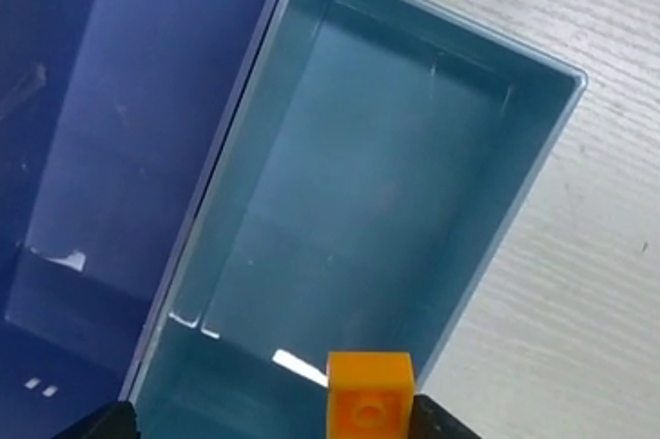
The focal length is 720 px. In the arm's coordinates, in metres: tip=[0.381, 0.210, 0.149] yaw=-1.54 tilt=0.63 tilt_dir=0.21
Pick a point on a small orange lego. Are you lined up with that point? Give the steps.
Small orange lego: pixel (368, 383)
Spot straight below the gripper: (322, 294)
Gap right in the picture ≈ 0.020 m
Gap up in the picture ≈ 0.007 m, after correcting for the viewing angle (in raw pixels, the point is below the landing spot)
Picture right, in the arm's axes = (cos(yaw), sin(yaw)) = (cos(-1.54), sin(-1.54)) = (0.031, -1.000)
Picture up, in the arm's axes = (-sin(yaw), cos(yaw)) = (1.000, 0.031)
Move = gap right * picture right + gap up * picture up = 0.020 * (0.031, -1.000) + 0.007 * (1.000, 0.031) = (0.008, -0.020) m
Target = tip + move = (0.381, 0.210) + (0.008, -0.020) = (0.389, 0.190) m
Distance to move = sqrt(0.008^2 + (-0.020)^2) = 0.022 m
Lined up (within 0.02 m)? 0.022 >= 0.02, so no
